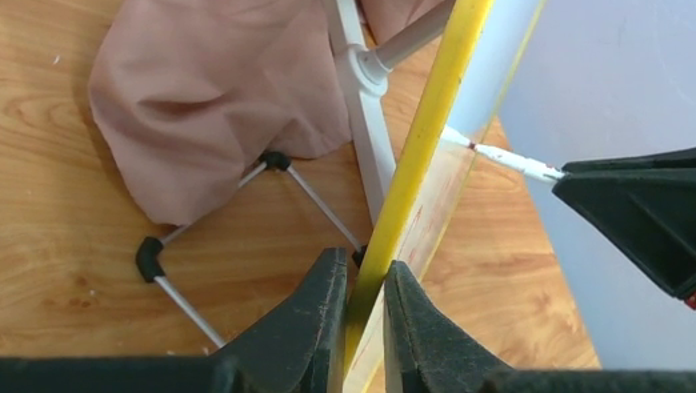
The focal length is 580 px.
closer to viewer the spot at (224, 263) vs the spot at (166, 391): the spot at (166, 391)
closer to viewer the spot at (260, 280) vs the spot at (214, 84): the spot at (214, 84)
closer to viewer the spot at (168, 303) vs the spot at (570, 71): the spot at (168, 303)
